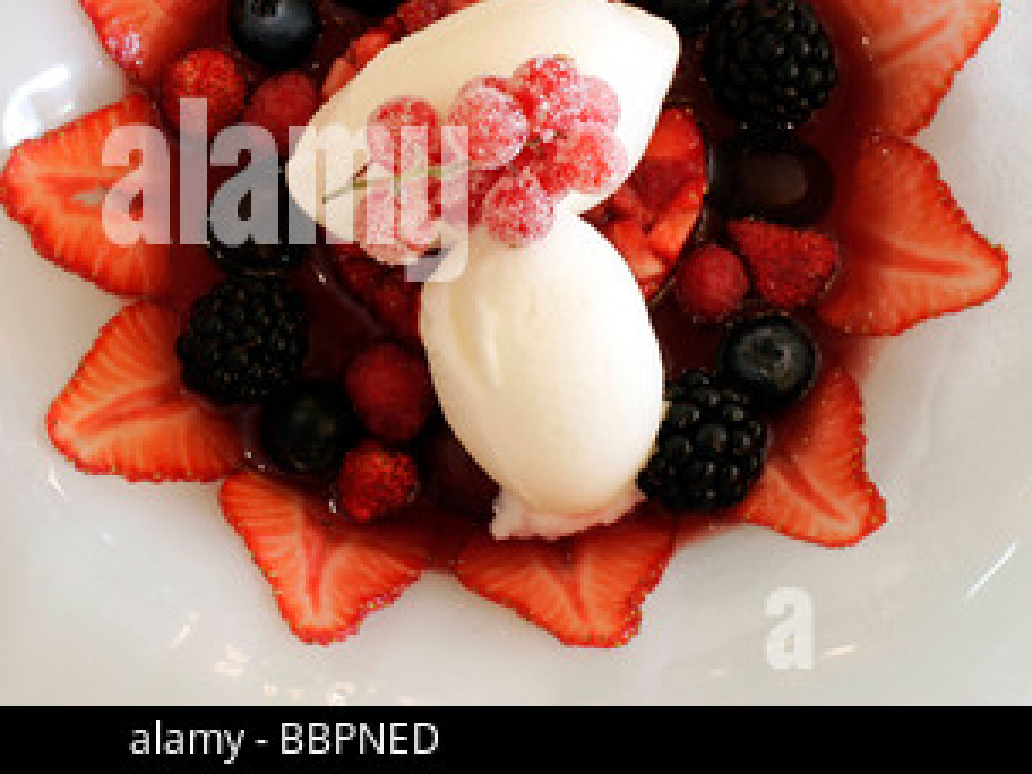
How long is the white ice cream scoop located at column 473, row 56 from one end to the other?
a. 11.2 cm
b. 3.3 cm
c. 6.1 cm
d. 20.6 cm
c
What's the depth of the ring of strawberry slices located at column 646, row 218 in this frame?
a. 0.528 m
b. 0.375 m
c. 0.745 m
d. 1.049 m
b
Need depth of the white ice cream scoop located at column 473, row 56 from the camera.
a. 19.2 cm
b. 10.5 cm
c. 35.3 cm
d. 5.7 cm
c
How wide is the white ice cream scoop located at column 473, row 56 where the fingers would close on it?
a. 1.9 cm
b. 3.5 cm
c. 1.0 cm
b
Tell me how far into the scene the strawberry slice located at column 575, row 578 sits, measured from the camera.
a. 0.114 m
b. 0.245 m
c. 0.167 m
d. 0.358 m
d
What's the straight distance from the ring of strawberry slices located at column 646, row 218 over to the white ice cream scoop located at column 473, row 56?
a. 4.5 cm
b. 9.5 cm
a
